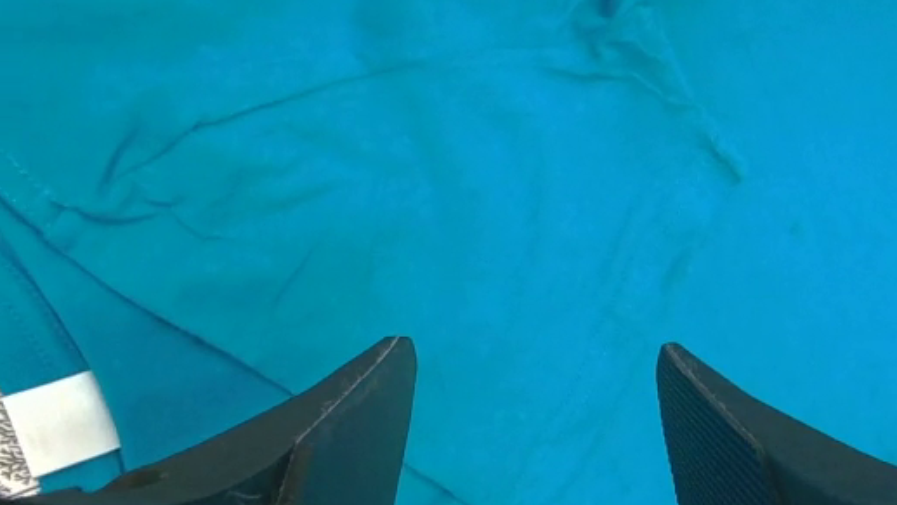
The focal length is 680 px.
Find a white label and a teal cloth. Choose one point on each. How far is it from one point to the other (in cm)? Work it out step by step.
White label: pixel (61, 422), depth ≈ 20.0 cm
Teal cloth: pixel (543, 115), depth ≈ 24.6 cm
Difference across the image ≈ 17.6 cm
Depth difference = 24.6 − 20.0 = 4.6 cm
Straight-line distance = √(difference across the image² + depth difference²) = √(17.6² + 4.6²) = 18.2 cm
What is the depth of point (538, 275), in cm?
25.0
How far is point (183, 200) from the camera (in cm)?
20.8
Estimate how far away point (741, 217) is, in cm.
27.8
